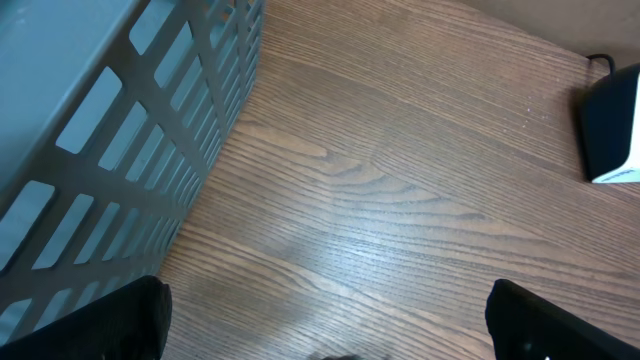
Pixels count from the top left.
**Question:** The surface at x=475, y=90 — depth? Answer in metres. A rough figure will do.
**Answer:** roughly 0.39 m

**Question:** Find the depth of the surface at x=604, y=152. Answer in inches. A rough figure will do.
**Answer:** roughly 14 in

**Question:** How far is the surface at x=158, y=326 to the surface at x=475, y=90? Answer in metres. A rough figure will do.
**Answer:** roughly 0.41 m

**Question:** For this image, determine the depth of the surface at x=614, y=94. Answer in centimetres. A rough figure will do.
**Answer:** roughly 34 cm

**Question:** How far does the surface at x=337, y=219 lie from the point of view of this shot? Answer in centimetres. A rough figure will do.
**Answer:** roughly 33 cm

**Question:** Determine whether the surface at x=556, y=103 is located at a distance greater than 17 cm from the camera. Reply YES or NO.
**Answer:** YES

